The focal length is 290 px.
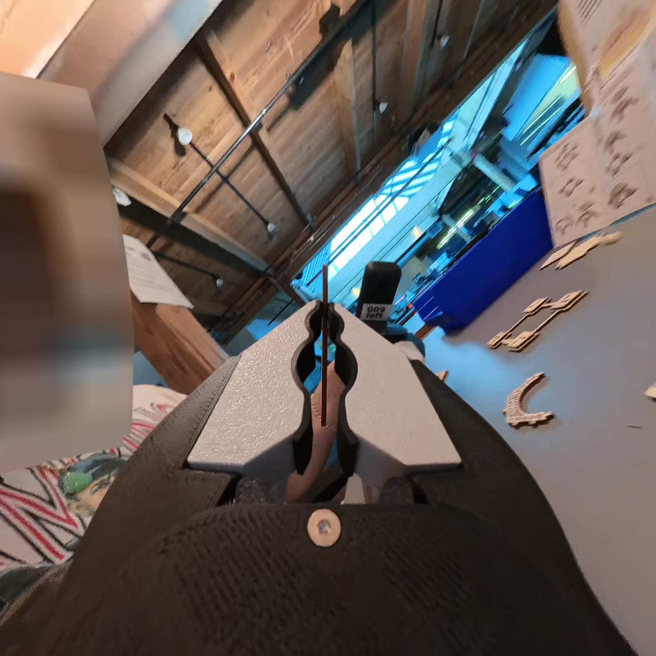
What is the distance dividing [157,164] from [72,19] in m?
1.491

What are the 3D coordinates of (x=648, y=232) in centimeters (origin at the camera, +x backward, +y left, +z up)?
(-29.0, -31.9, 9.4)

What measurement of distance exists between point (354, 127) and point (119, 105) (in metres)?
3.526

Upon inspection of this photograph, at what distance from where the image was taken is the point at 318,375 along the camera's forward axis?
145.07 inches

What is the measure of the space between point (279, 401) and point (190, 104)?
3.436 meters

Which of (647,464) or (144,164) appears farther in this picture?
(144,164)

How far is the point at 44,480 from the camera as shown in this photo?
9.42 inches

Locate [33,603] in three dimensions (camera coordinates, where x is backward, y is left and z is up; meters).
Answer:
(-0.180, 0.191, -0.178)

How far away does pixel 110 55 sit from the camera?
1.393m

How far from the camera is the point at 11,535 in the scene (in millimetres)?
201

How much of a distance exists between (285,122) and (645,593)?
4341 millimetres

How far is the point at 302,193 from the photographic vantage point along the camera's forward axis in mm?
4914

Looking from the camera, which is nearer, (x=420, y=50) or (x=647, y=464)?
(x=647, y=464)

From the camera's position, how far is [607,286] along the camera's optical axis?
264mm

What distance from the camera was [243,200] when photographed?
393.7cm

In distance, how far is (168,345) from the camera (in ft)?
3.358

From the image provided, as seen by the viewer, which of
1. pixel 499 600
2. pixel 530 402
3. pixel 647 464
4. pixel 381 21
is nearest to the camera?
pixel 499 600

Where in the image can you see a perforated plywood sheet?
(324, 342)
